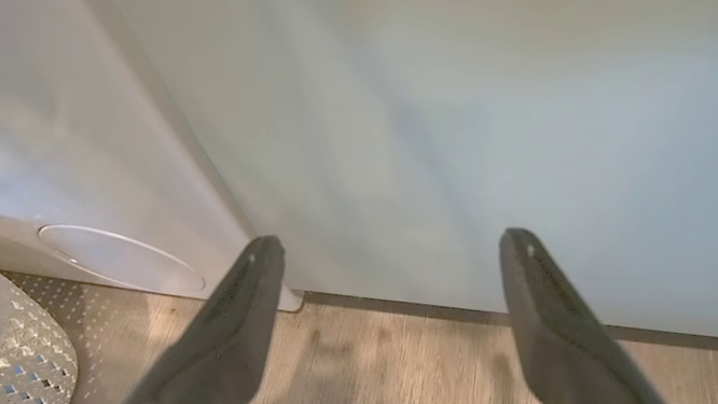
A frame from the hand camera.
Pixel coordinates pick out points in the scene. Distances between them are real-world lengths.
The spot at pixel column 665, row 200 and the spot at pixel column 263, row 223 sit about 0.185 metres from each other.
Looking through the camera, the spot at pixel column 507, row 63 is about 0.151 metres away.
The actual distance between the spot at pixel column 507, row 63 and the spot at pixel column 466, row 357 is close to 0.291 metres.
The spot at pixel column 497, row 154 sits 0.189 metres from the camera.
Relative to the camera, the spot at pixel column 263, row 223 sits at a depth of 0.274 metres.
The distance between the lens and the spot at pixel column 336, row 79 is 0.172 metres.
